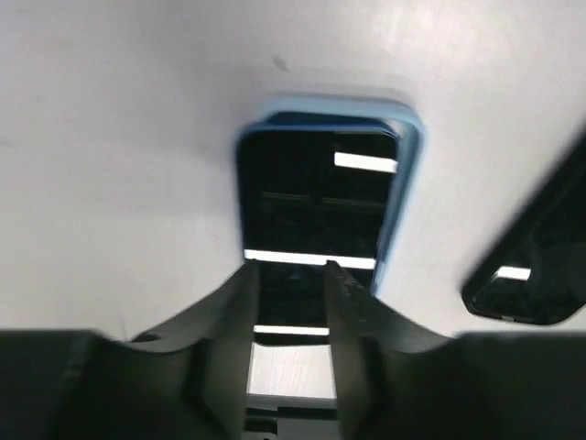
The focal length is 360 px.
Operator: Please estimate how far the surface at (154, 59) lies from the blue phone case at pixel (409, 156). In cm, please. A rough figure will do. Leave out the unit.
Robot: 12
Operator: Give me the depth of the blue phone case at pixel (409, 156). In cm, please. A rough figure will do. Leave out the unit.
Robot: 17
Operator: Quick one: depth of the surface at (119, 137) in cm? A rough figure will do. Leave out the unit.
Robot: 16
Operator: What's the camera depth reading for the surface at (96, 284) in cm? A rough figure will do. Leave out the unit.
Robot: 22
